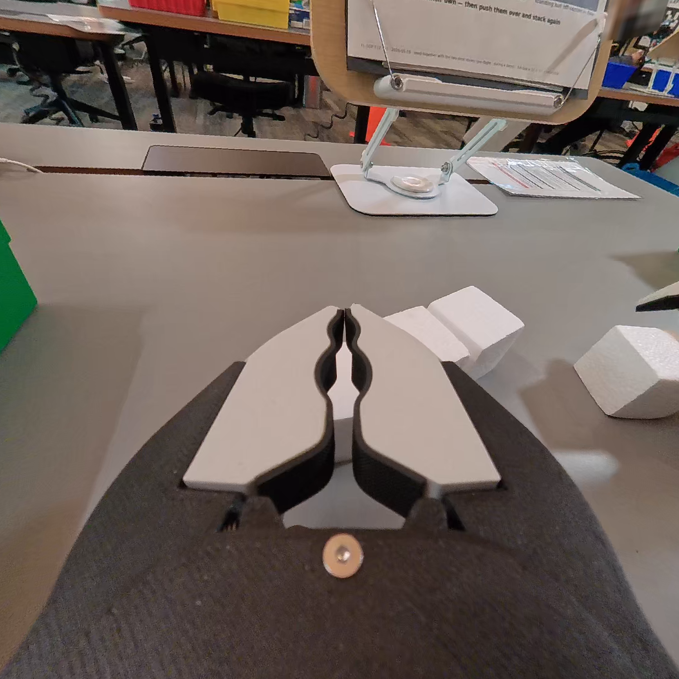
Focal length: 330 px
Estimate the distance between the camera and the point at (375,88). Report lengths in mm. Estimated at 314 millimetres.
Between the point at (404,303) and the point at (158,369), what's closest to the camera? Pretty sure it's the point at (158,369).
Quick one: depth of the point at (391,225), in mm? The point at (391,225) sits about 406 millimetres away.
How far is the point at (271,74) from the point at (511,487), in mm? Best guess: 2123 millimetres.
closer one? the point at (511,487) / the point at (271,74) Going with the point at (511,487).
